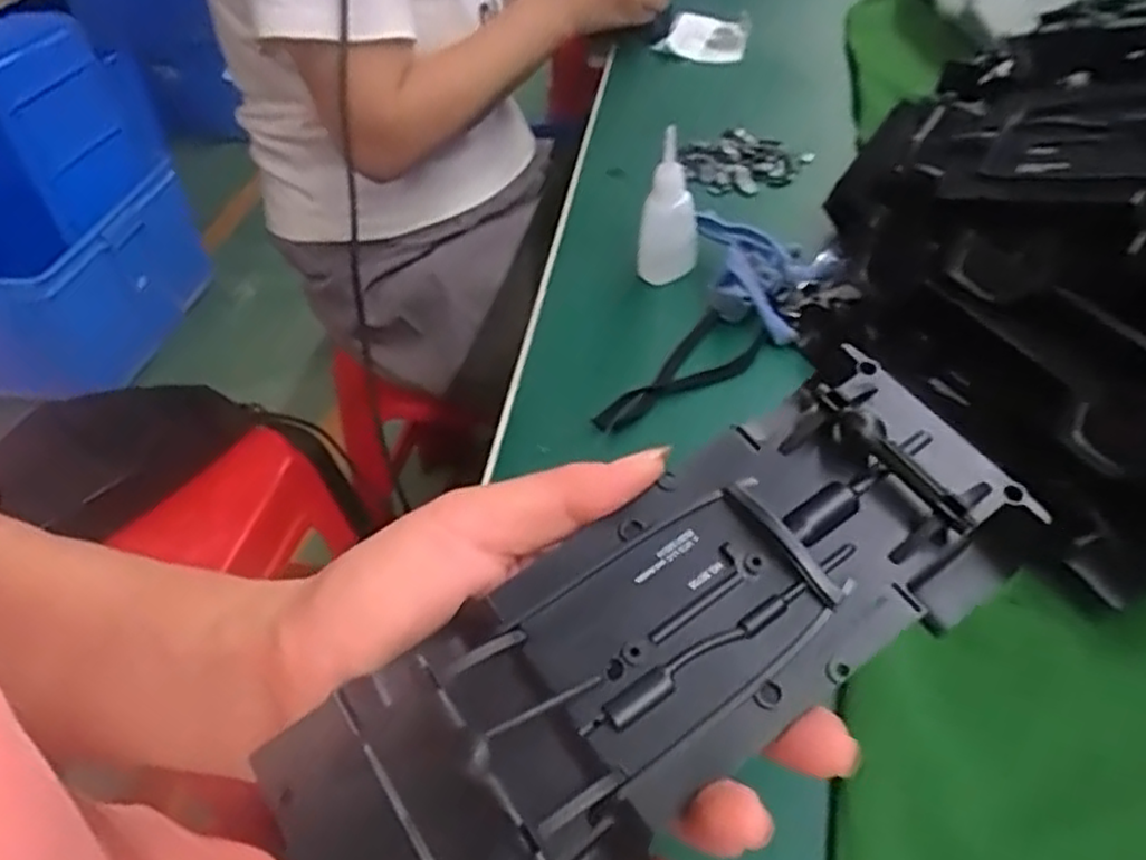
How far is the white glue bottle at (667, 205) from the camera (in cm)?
44.7
